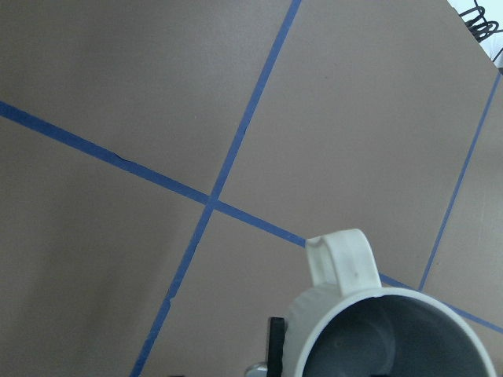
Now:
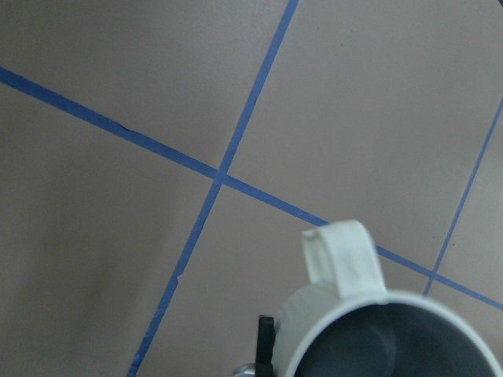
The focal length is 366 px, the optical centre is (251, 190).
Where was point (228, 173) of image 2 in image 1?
[219, 198]
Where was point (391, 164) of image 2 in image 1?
[374, 187]
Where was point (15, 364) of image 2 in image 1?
out of view
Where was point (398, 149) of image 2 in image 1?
[381, 173]
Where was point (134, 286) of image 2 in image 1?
[129, 309]
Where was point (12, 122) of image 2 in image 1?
[15, 155]
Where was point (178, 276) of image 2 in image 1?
[171, 299]
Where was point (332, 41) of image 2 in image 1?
[316, 74]
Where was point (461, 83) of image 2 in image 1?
[440, 110]
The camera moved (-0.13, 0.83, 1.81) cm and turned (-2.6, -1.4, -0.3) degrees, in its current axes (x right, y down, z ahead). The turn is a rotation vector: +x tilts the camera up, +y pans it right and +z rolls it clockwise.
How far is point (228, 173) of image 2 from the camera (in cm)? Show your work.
Same point in image 1: (219, 198)
Lens distortion: small
Corrected for the turn = (219, 198) rotated by (2.6, 1.4, 0.3) degrees = (228, 181)
Disparity in y = 181 - 173 = 8 px, too small to triangulate
Depth by eye ~ 35.3 cm
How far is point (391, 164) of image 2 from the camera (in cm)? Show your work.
Same point in image 1: (374, 187)
Lens distortion: small
Corrected for the turn = (374, 187) rotated by (2.6, 1.4, 0.3) degrees = (384, 171)
Disparity in x = 384 - 391 = -7 px, too small to triangulate
Depth by eye ~ 46.4 cm
